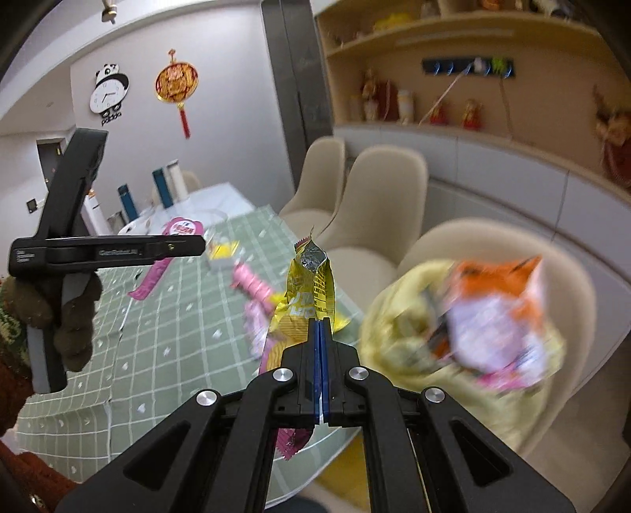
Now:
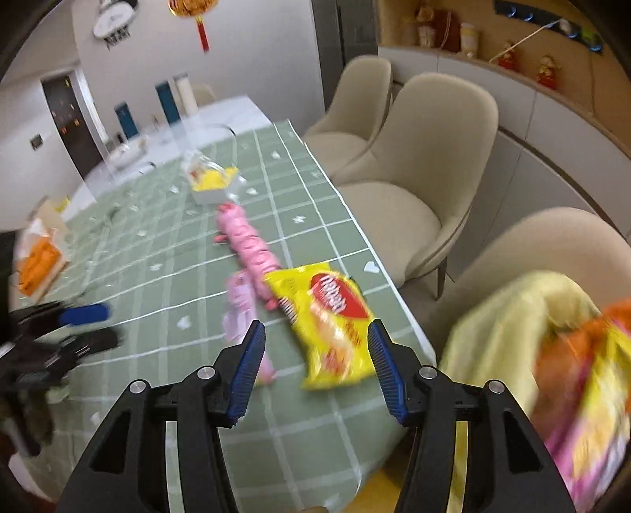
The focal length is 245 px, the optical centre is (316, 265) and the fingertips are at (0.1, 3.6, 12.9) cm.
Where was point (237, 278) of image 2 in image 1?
[252, 301]
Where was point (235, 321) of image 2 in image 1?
[252, 325]
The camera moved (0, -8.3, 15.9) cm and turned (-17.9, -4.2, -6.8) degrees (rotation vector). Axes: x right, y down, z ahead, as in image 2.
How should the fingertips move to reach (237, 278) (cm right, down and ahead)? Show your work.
Same point in image 1: (252, 301)
Lens distortion: small
Without the rotation = (252, 301) rotated by (17.9, 4.2, 6.8) degrees = (271, 217)
Shift in y = 217 - 278 = -61 px
Pixels from centre = 217 - 265 = -48 px
Depth = (focal length * move down - pixels from centre * move ahead) / shift = (245 * (-8.3) - (-48) * 15.9) / (-61) = (-2033.5 - (-763.2)) / (-61) = -1270.3 / (-61) = 20.8 cm
Right of the camera ≈ -6.9 cm
Down from the camera ≈ 1.2 cm
Offset = (right, down, depth) - fingertips = (-6.9, 1.2, 20.8) - (0.1, 3.6, 12.9) = (-7.0, -2.4, 7.9) cm
Between the fingers? no
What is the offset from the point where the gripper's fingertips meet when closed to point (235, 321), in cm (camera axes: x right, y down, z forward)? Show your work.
Same point in image 1: (252, 325)
Lens distortion: small
Without the rotation = (252, 325) rotated by (17.9, 4.2, 6.8) degrees = (270, 240)
Shift in y = 240 - 321 = -81 px
Pixels from centre = 240 - 265 = -25 px
Depth = (focal length * move down - pixels from centre * move ahead) / shift = (245 * (-8.3) - (-25) * 15.9) / (-81) = (-2033.5 - (-397.5)) / (-81) = -1636 / (-81) = 20.2 cm
Right of the camera ≈ -7.0 cm
Down from the camera ≈ 4.9 cm
Offset = (right, down, depth) - fingertips = (-7.0, 4.9, 20.2) - (0.1, 3.6, 12.9) = (-7.1, 1.3, 7.3) cm
Between the fingers? no
